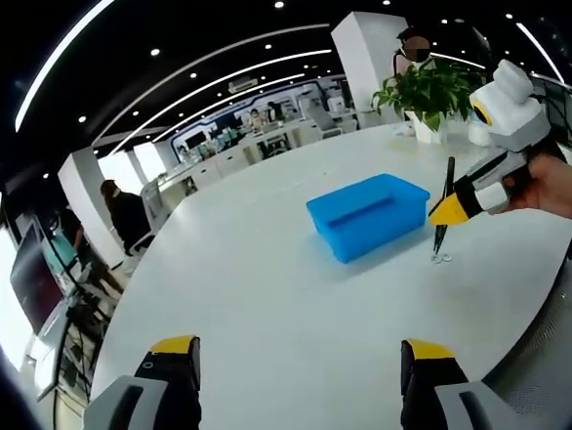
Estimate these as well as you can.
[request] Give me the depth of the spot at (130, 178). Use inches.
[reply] Around 153.2 in.
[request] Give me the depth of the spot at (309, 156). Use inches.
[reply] Around 33.1 in.
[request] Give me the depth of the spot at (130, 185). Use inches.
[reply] Around 151.1 in.
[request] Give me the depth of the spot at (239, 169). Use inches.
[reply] Around 100.3 in.
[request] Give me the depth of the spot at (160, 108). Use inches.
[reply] Around 143.0 in.
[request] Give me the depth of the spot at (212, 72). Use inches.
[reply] Around 132.9 in.
